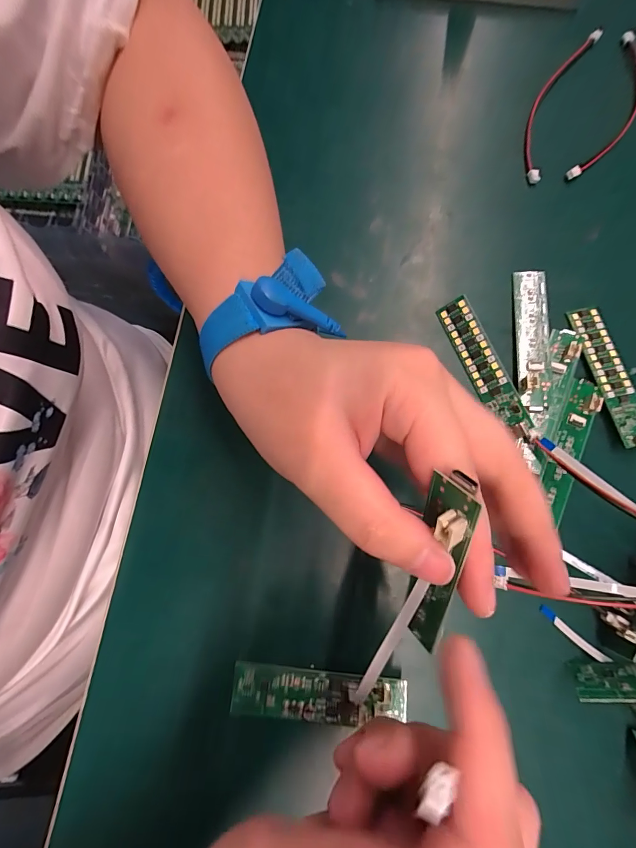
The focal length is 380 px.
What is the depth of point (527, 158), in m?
0.245
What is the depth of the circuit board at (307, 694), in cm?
18.1
